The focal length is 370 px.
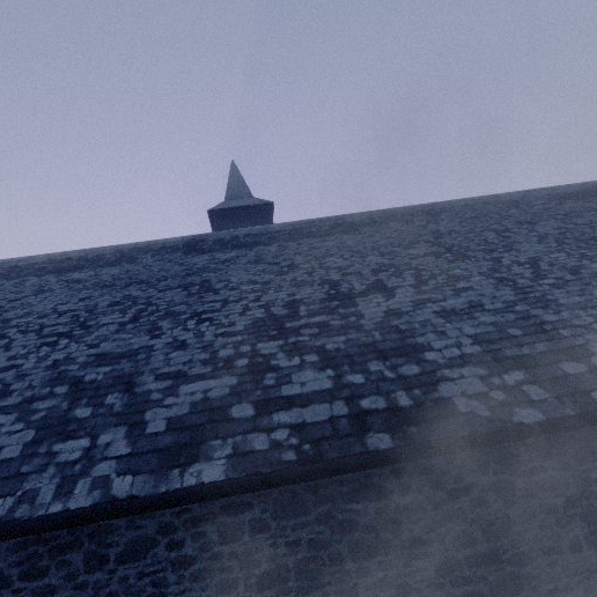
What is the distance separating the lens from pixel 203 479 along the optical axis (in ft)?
14.7

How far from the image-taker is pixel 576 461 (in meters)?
5.11

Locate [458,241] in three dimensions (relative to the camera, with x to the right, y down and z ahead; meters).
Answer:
(4.37, -1.58, 10.35)

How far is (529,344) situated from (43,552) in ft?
24.5

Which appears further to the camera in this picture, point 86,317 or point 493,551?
point 86,317

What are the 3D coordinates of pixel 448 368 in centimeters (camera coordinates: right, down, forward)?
(234, 110, 596)

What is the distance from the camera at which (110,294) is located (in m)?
9.23

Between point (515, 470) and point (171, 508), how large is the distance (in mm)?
4408

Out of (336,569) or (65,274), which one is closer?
(336,569)

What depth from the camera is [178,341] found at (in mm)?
7118

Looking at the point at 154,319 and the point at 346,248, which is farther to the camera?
the point at 346,248

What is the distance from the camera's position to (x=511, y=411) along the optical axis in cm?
517

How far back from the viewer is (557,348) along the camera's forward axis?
20.4 feet

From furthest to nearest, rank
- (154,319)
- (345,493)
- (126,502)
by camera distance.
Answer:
(154,319), (345,493), (126,502)

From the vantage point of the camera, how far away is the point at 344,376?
5.92 meters

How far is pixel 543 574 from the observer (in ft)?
15.6

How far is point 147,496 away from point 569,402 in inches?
221

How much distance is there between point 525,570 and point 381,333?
364 cm

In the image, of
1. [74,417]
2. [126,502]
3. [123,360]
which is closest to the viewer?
[126,502]

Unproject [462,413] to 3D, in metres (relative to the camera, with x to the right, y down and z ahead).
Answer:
(2.21, 1.56, 5.19)

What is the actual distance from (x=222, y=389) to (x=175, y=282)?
4.66 metres

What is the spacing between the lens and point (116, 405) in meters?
5.69

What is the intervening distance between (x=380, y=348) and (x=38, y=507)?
5.22 m
